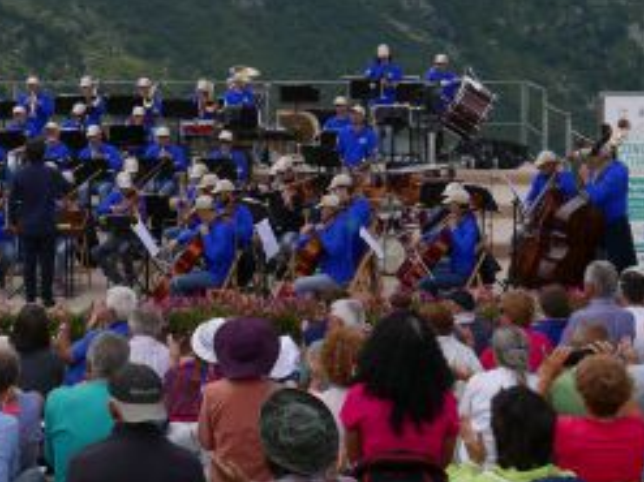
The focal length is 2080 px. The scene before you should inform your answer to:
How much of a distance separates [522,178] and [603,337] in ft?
52.5

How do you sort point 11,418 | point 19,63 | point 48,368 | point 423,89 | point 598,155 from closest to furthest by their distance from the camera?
point 11,418 < point 48,368 < point 598,155 < point 423,89 < point 19,63

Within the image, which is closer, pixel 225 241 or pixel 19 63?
pixel 225 241

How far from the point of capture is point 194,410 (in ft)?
36.4

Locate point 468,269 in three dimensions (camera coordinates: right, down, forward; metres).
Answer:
(1.18, 0.23, 16.99)

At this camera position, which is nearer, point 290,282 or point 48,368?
point 48,368

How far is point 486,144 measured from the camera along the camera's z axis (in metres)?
26.9

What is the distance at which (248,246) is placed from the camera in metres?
18.0

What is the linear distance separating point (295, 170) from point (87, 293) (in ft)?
7.83

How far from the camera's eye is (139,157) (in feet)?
70.5

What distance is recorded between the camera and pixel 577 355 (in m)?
9.87

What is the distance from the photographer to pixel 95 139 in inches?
825

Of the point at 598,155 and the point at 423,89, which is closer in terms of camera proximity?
the point at 598,155

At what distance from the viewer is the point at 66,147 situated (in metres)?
21.4

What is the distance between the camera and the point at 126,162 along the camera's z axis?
782 inches

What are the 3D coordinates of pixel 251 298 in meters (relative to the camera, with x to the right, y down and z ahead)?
(-0.55, 0.45, 16.26)

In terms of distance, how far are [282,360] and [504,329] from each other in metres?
1.67

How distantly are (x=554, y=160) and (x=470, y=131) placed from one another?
8056 mm

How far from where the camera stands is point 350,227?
56.4ft

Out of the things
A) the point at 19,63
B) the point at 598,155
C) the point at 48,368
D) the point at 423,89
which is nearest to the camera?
the point at 48,368

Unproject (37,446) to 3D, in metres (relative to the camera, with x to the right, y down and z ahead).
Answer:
(-1.42, 1.03, 10.38)

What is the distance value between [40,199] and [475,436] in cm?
1013

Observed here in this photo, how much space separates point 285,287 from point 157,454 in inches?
390
